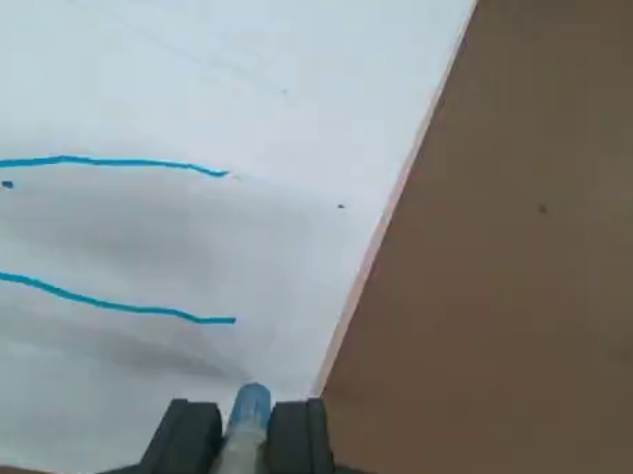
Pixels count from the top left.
**Question:** What distance separates the spot at (491,398) from the camera?
A) 501mm
B) 321mm
**Answer:** B

**Question:** What's the distance to the white paper at (166,88) from the camera position?
A) 745mm
B) 415mm
C) 231mm
D) 1339mm
**Answer:** C

**Question:** What's the distance to the spot at (334,256) from the camera position?
A) 401mm
B) 271mm
**Answer:** B

**Question:** depth of the spot at (530,62)
A) 271mm
B) 559mm
C) 131mm
D) 64mm
**Answer:** A

